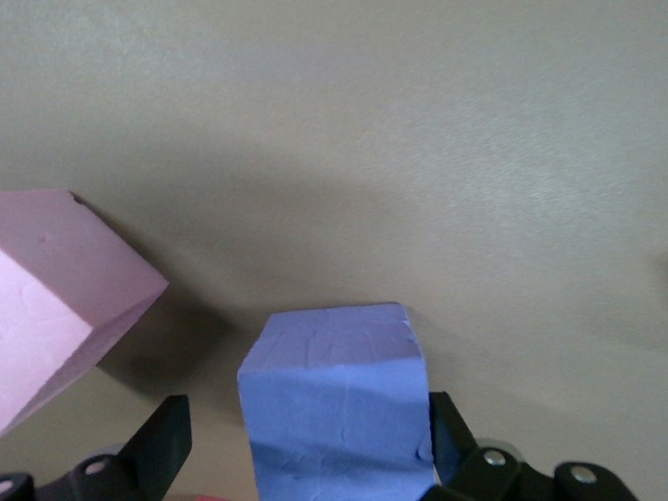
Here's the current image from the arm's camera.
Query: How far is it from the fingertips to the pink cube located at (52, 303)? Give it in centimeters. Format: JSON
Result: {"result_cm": 9.7}
